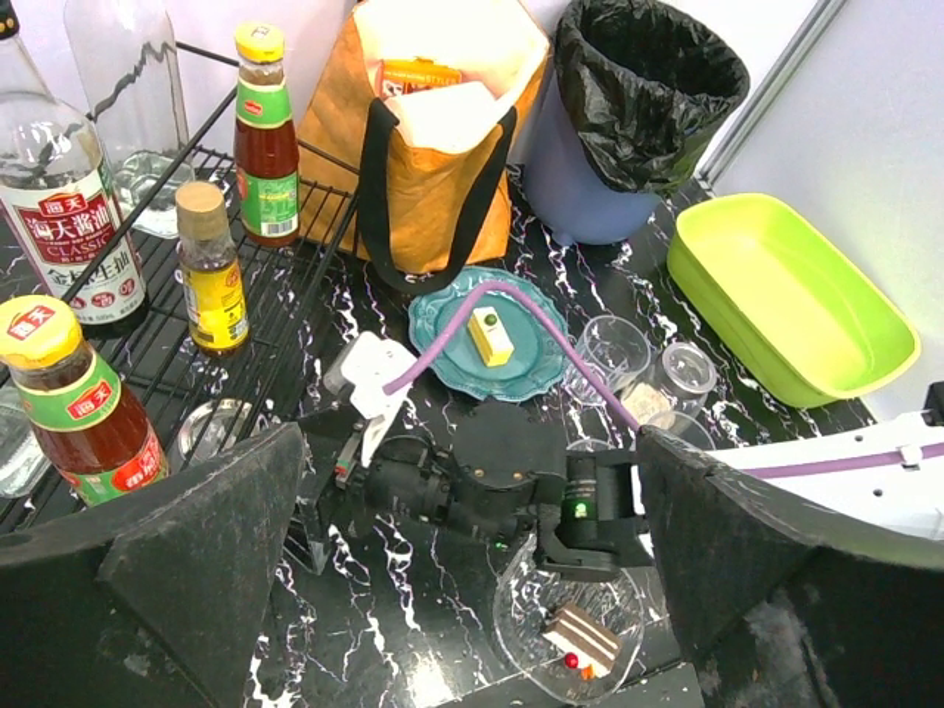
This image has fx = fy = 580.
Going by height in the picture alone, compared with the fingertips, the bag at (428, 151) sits higher.
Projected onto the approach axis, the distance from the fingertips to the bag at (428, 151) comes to 39.9 cm.
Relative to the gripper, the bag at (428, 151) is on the left.
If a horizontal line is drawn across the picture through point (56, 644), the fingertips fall above it.
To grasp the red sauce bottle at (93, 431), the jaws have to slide left.
